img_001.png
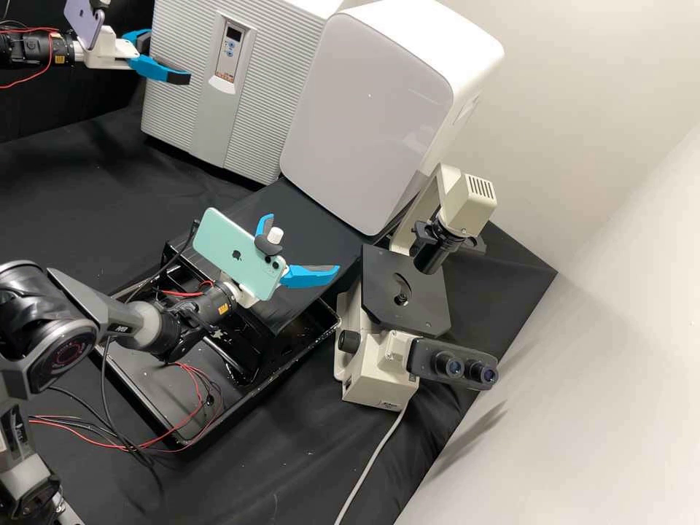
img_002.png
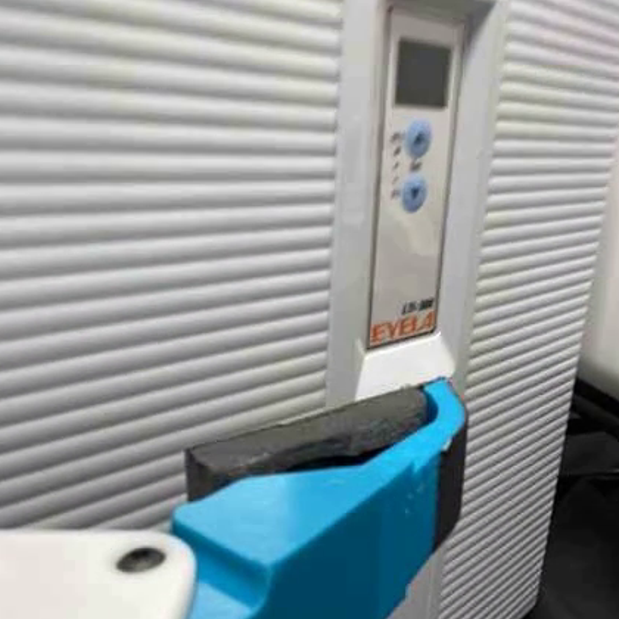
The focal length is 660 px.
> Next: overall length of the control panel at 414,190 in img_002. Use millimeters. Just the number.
113
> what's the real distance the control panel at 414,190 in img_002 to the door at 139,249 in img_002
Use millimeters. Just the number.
106
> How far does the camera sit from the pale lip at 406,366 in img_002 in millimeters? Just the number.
259
